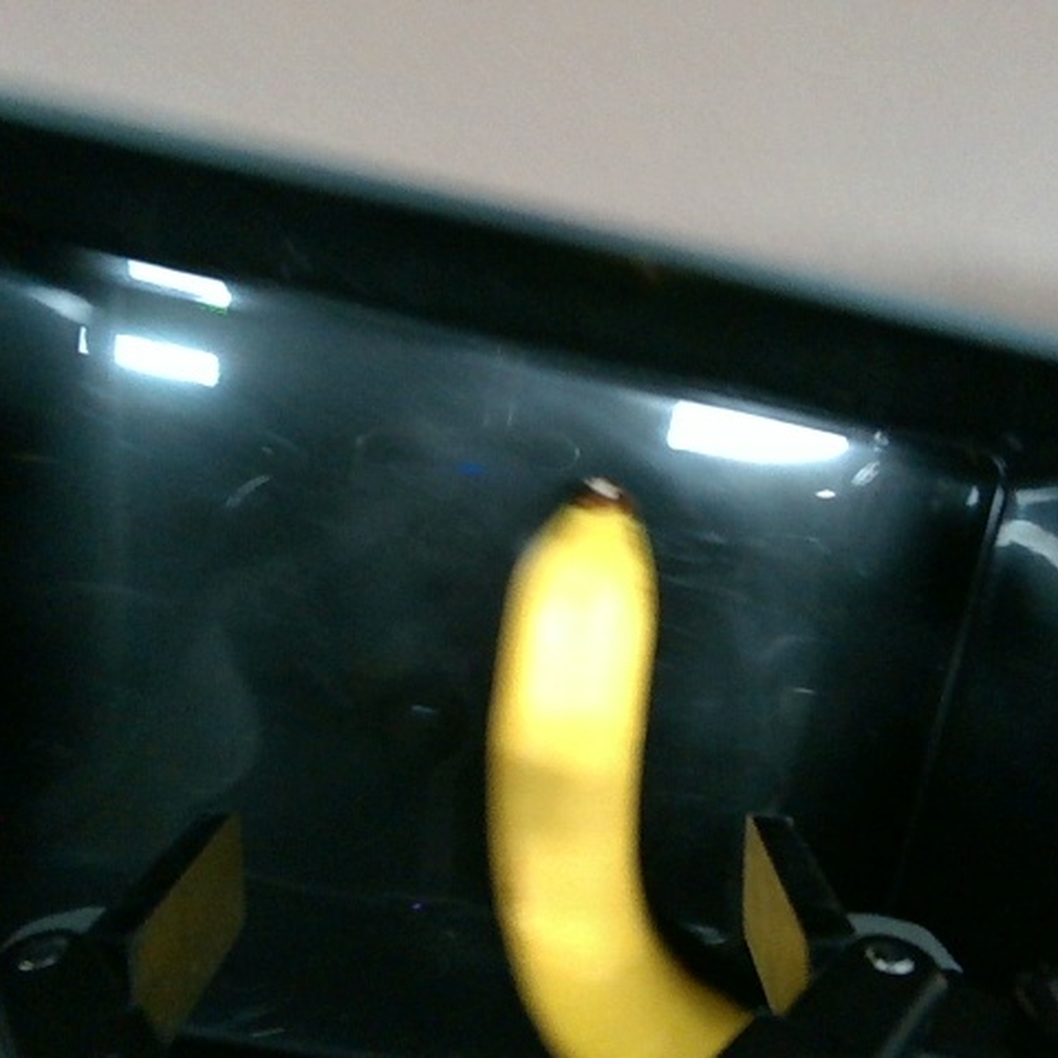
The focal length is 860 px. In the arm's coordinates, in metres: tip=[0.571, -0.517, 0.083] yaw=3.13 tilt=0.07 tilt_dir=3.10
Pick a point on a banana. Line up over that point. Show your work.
Banana: at (571, 774)
Going straight down, the gripper lands at: (493, 765)
Error right in the image: about 0.020 m
Error up in the image: about 0.000 m
Image right, in the arm's axes = (cos(yaw), sin(yaw)) = (cos(3.13), sin(3.13)) = (-1.000, 0.012)
Image up, in the arm's axes = (-sin(yaw), cos(yaw)) = (-0.012, -1.000)
Move = error right * image right + error up * image up = 0.020 * (-1.000, 0.012) + 0.000 * (-0.012, -1.000) = (-0.020, 0.000) m
Goal = tip + move = (0.571, -0.517) + (-0.020, 0.000) = (0.551, -0.517) m
Length of the move = sqrt((-0.020)^2 + 0.000^2) = 0.02000 m
Lined up to begin with (within 0.02 m)? 0.02000 >= 0.02, so no
